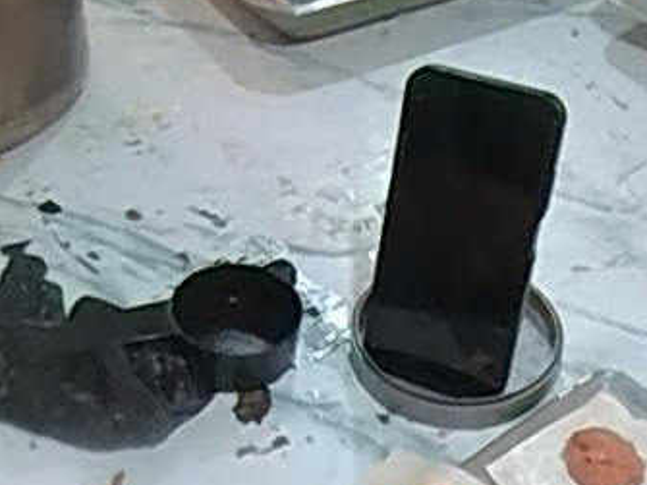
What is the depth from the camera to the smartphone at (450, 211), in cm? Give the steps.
Edges: (490, 78), (429, 393)
Real size across the line of sight ≈ 16.5 cm
Apparent size = sqrt((490 - 429)^2 + (393 - 78)^2) = 321 px
Focal length ≈ 1080 px
Depth = focal length * real size / apparent size = 1080 * 16.5 / 321 = 55.5 cm
